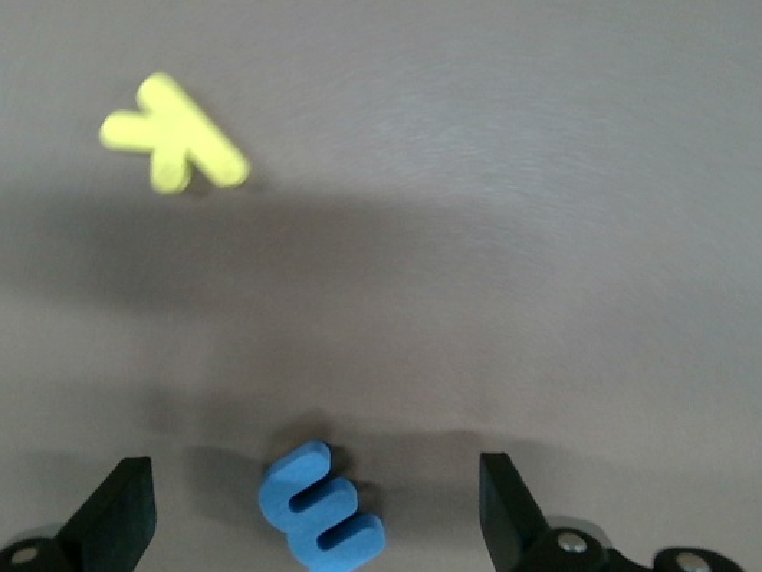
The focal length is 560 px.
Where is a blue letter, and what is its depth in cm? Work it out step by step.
Position in the image: (324, 513)
Endpoints: (281, 459), (357, 566)
Span in the image = sqrt((357 - 281)^2 + (566 - 459)^2) = 131 px
Actual span: about 3.7 cm
Distance = focal length * actual span / span in the image = 560 * 3.7 / 131 = 15.8 cm
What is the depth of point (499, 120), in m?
0.144
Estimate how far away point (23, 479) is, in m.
0.157
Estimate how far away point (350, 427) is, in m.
0.155
